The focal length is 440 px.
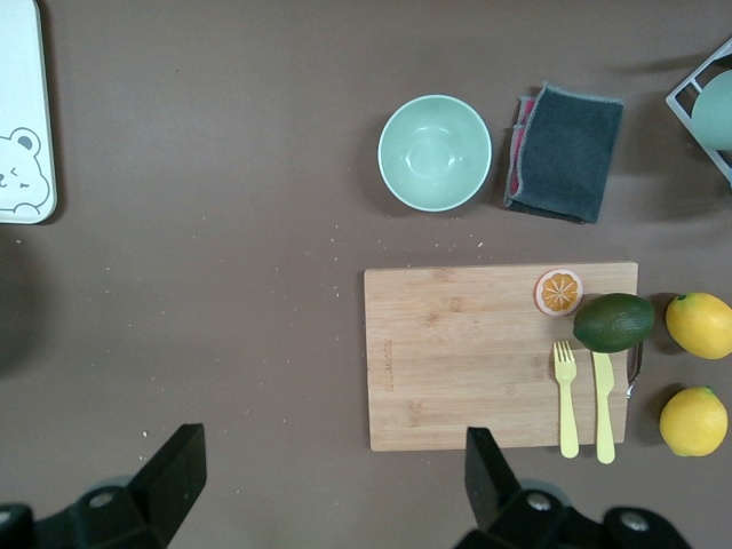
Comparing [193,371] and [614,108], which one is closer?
[614,108]

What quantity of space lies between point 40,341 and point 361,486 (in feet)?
1.516

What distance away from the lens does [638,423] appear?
57.5 centimetres

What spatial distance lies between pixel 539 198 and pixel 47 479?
737 mm

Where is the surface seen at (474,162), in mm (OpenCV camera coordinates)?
(115, -124, 483)

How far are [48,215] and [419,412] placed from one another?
0.516 metres

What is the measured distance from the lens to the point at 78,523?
0.098 metres

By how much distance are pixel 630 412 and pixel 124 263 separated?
0.675 meters

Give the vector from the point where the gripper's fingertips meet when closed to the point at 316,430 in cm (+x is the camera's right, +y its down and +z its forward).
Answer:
(-5.9, 14.4, 41.9)

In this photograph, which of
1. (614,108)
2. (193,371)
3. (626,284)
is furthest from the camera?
(193,371)

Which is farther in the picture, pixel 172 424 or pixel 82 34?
pixel 172 424

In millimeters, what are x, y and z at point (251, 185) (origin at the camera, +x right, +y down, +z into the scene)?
(-141, -108, 527)

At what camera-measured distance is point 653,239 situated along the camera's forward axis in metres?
0.532

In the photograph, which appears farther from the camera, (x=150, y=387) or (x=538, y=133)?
(x=150, y=387)

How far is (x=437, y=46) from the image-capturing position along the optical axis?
0.497m

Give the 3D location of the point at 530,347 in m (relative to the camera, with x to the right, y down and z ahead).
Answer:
(0.198, 0.087, 0.543)

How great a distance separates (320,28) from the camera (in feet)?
1.626

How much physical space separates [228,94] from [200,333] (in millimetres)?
292

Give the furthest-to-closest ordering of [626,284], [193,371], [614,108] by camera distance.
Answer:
1. [193,371]
2. [626,284]
3. [614,108]

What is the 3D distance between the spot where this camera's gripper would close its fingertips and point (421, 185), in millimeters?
386

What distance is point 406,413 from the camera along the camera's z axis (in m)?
0.562

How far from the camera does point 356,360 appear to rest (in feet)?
1.853

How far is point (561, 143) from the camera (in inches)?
19.49

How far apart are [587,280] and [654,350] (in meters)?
0.138

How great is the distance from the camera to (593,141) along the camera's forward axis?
0.496 m

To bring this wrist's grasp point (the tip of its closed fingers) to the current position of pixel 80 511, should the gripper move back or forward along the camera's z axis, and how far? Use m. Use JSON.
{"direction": "back", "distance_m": 0.063}

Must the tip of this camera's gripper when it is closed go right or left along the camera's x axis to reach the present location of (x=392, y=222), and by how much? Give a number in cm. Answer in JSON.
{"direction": "right", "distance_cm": 4.0}
